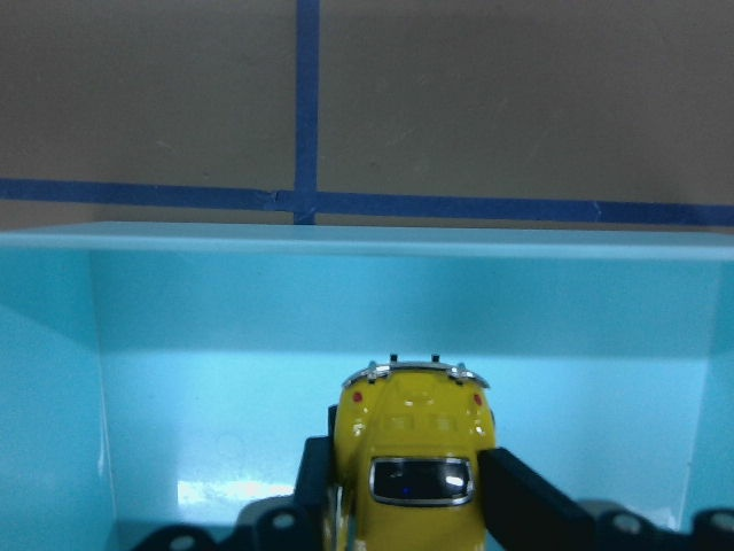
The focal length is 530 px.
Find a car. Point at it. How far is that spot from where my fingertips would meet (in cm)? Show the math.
Where the fingertips would meet: at (408, 467), depth ≈ 16.0 cm
Car: at (415, 471), depth ≈ 13.3 cm
Ahead = object depth - fingertip depth = 13.3 - 16.0 = -2.7 cm
Right of the fingertips ≈ 0.0 cm
Down from the fingertips ≈ -0.9 cm
Total distance = √(ahead² + right² + down²) = √((-2.7)² + 0.0² + (-0.9)²) = 2.8 cm
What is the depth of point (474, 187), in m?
0.24
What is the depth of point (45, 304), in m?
0.22
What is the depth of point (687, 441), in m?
0.26
